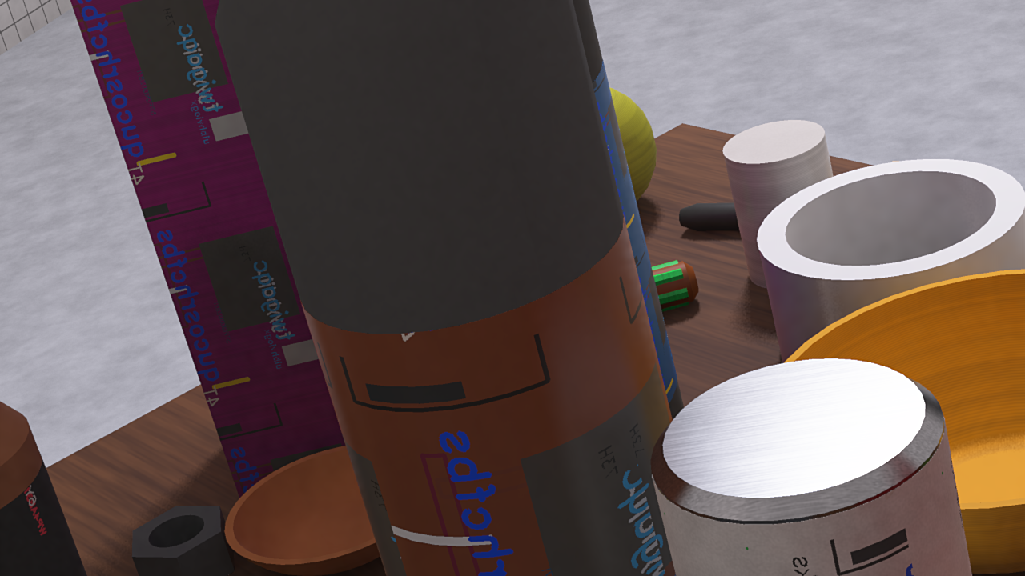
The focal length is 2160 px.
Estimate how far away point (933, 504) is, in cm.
52.3
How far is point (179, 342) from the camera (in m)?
3.111
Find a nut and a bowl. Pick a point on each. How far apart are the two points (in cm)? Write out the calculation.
Nut: pixel (183, 543), depth ≈ 75.1 cm
Bowl: pixel (304, 518), depth ≈ 77.3 cm
Offset in the image plane ≈ 4.0 cm
Depth offset = 77.3 - 75.1 = 2.2 cm
Distance = sqrt(offset in the image plane^2 + depth offset^2) = sqrt(4.0^2 + 2.2^2) = 4.6 cm
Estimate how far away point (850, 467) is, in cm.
51.6
